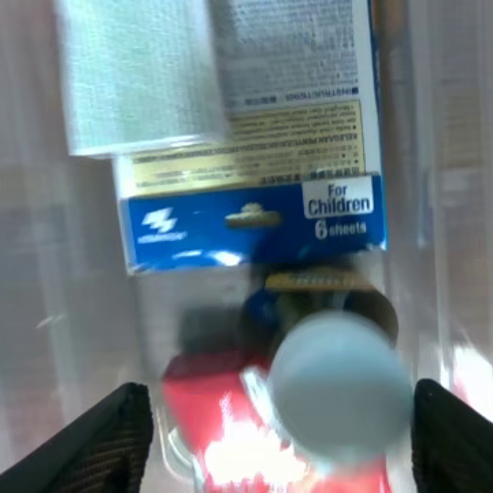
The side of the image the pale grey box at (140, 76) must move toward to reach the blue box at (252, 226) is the right.
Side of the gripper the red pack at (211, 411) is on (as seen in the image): left
